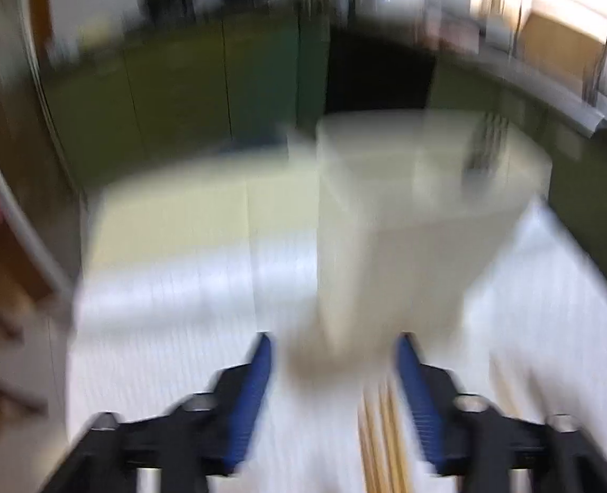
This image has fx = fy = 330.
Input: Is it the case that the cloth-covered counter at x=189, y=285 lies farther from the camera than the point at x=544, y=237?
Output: no
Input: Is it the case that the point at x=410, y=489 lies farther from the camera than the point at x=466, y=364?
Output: no
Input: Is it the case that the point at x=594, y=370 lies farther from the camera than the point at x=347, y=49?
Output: no
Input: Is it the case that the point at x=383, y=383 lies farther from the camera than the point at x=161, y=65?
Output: no
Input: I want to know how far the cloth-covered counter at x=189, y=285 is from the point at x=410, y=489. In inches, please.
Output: 10.4
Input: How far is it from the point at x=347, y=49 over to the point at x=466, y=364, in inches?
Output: 53.0
